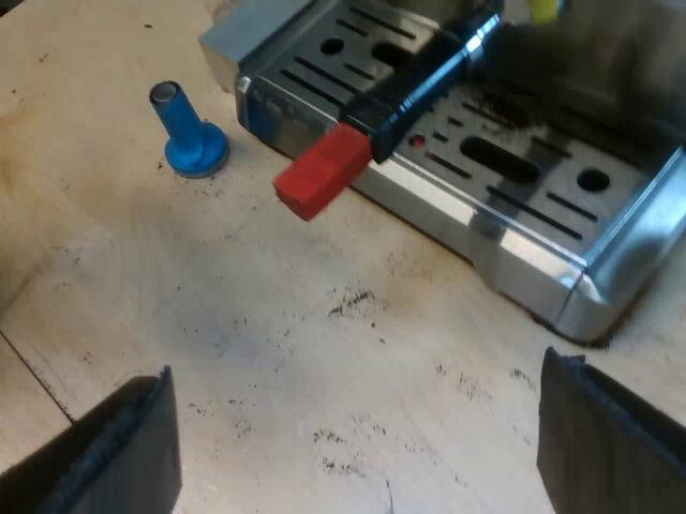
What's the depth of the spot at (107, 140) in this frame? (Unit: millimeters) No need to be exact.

571

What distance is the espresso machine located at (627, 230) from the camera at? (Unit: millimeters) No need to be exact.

382

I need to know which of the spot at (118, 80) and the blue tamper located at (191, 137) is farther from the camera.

spot at (118, 80)

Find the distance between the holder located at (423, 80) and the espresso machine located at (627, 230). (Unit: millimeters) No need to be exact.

154

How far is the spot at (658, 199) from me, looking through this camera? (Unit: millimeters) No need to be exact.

390

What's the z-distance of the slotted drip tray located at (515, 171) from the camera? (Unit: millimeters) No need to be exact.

421

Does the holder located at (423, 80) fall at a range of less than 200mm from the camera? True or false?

False.

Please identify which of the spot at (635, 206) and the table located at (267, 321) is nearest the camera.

spot at (635, 206)

